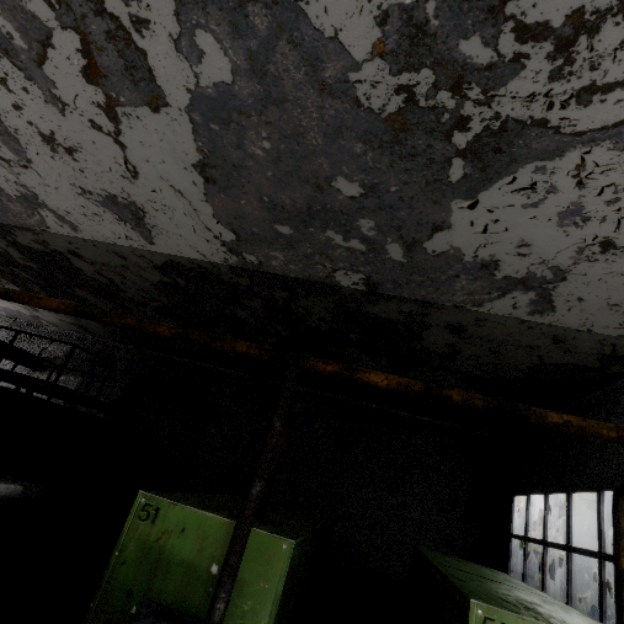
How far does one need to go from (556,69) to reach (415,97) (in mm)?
1104

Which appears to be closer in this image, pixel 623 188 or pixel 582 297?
pixel 623 188

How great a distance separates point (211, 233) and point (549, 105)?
512 centimetres

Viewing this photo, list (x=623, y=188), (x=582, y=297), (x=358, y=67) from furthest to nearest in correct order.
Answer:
1. (x=582, y=297)
2. (x=623, y=188)
3. (x=358, y=67)

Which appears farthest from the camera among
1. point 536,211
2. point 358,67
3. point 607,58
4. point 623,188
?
point 536,211

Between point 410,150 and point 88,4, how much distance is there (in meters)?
3.28

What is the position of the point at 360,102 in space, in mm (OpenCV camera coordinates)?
(464, -1997, 3703)

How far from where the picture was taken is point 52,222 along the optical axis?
320 inches

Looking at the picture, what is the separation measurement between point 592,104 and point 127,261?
864 cm

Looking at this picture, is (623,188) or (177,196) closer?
(623,188)

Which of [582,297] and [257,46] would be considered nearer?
[257,46]

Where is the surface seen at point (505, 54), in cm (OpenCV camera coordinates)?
(150, -200, 297)

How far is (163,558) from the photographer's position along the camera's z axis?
15.1ft

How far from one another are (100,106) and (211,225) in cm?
221

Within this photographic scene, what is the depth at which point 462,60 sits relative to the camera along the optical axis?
3.10 meters

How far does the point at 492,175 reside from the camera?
3999mm

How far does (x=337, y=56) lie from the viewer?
337cm

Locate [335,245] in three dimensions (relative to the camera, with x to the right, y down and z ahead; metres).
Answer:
(0.37, -1.03, 5.99)

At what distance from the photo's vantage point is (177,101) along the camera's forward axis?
4.34m

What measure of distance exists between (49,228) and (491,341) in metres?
9.28

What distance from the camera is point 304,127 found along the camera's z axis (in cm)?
415

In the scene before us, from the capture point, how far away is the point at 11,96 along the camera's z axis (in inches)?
199

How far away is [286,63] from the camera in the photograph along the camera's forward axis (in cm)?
357
